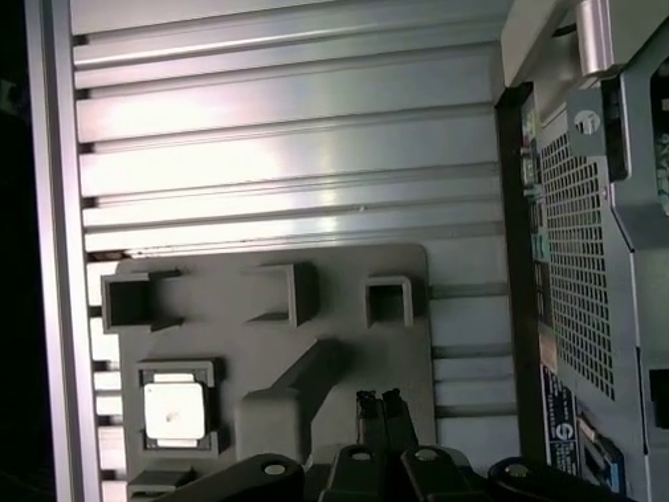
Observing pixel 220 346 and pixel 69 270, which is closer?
pixel 220 346

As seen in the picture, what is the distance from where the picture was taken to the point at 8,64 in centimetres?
130.5

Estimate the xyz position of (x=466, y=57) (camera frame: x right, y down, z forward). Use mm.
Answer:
(87, -126, 337)

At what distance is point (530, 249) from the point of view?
1.041 feet

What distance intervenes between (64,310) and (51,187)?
9.2 cm

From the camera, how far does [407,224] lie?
1.140 ft

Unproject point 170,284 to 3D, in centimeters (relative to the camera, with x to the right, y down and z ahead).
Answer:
(-11.4, 2.3, 37.1)

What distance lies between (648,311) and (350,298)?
205mm

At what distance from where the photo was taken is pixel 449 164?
34.1 centimetres

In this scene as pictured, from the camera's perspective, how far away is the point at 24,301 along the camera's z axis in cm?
130.9

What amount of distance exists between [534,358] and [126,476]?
0.294 m

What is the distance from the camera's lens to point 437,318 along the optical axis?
1.130 feet

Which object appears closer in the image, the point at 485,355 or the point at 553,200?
the point at 553,200

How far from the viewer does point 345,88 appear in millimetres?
352

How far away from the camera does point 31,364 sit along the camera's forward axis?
1313 millimetres

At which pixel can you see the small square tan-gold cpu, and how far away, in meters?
(179,412), 0.356 meters

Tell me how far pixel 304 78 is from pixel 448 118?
0.102 meters

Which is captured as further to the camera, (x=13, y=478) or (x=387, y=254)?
(x=13, y=478)
